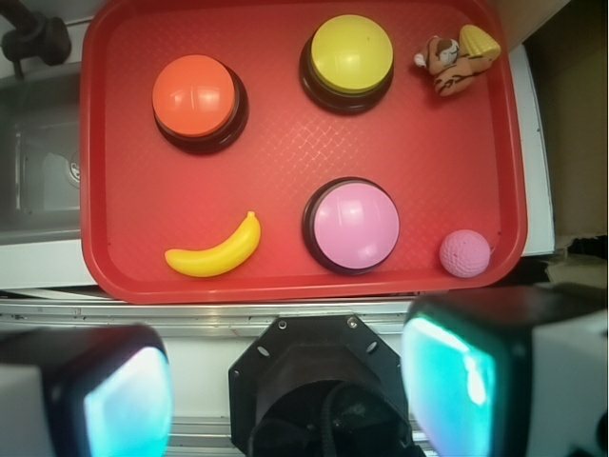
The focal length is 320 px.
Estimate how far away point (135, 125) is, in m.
0.29
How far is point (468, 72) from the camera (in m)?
0.27
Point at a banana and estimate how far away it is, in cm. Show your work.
Location: (217, 252)
Opposite edges: (177, 271), (261, 231)
Apparent size = sqrt((261 - 177)^2 + (271 - 231)^2) = 93 px
Physical size ≈ 8.0 cm
Depth = focal length * physical size / apparent size = 320 * 8.0 / 93 = 27.5 cm
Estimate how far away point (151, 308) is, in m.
0.29
